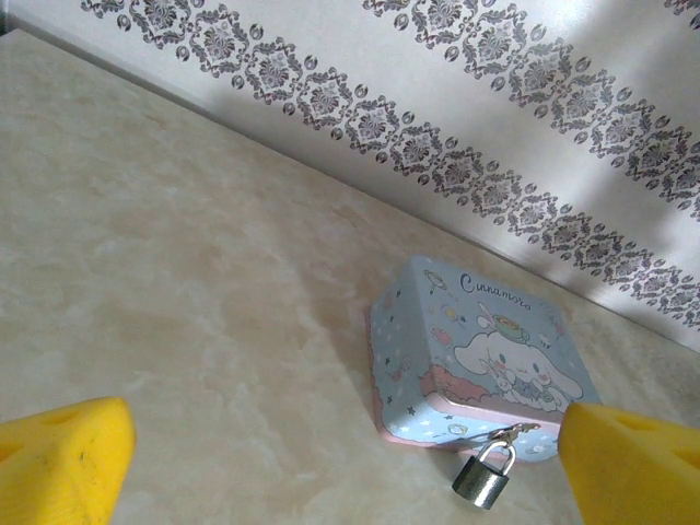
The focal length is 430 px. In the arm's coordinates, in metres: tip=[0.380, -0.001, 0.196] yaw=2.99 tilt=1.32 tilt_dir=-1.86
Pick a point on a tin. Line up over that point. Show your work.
Tin: pixel (481, 362)
Where the gripper would land: below the image
Error right in the image ~ 0.167 m
Error up in the image ~ 0.134 m
Image right, in the arm's axes = (cos(yaw), sin(yaw)) = (cos(2.99), sin(2.99)) = (-0.989, 0.151)
Image up, in the arm's axes = (-sin(yaw), cos(yaw)) = (-0.151, -0.989)
Move = error right * image right + error up * image up = 0.167 * (-0.989, 0.151) + 0.134 * (-0.151, -0.989) = (-0.185, -0.107) m
New position = tip + move = (0.380, -0.001) + (-0.185, -0.107) = (0.195, -0.108) m
Length of the move = sqrt((-0.185)**2 + (-0.107)**2) = 0.214 m
Lined up before the move (within 0.02 m)? 0.214 >= 0.02, so no
